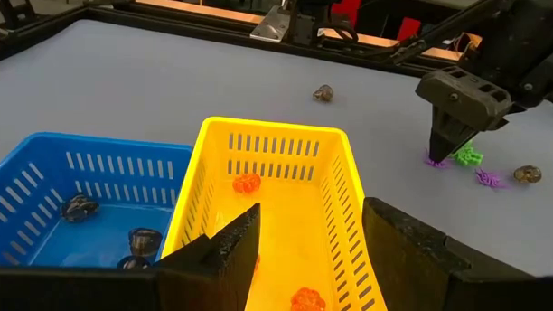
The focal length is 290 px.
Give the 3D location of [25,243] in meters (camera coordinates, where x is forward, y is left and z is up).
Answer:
(0.184, 0.159, -0.056)

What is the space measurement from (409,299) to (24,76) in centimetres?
44.9

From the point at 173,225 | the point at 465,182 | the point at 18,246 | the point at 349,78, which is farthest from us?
the point at 349,78

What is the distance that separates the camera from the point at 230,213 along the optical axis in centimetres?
22.9

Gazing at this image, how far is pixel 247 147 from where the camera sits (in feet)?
0.780

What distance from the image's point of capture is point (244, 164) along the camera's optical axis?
9.70 inches

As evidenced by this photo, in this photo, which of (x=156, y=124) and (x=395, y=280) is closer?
(x=395, y=280)

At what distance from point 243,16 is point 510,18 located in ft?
1.468

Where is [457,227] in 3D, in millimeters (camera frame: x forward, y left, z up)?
(247, -155, -62)

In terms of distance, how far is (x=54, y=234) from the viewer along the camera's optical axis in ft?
0.662

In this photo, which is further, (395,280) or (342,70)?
(342,70)

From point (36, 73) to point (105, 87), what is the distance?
8.9cm

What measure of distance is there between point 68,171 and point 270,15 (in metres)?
0.407

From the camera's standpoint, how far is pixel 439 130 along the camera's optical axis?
0.268 m

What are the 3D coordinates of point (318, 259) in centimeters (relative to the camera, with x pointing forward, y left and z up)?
(20.8, -3.0, -7.4)

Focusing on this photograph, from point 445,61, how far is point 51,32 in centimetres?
61.5

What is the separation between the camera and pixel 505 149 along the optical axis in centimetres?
33.8

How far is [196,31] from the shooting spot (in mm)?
474

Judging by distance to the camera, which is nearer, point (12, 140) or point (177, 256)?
point (177, 256)

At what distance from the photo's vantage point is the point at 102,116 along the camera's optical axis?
30.8cm

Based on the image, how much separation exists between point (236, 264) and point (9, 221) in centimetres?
18.2

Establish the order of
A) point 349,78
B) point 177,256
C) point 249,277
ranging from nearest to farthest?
point 177,256 < point 249,277 < point 349,78

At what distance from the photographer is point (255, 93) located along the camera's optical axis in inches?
14.61
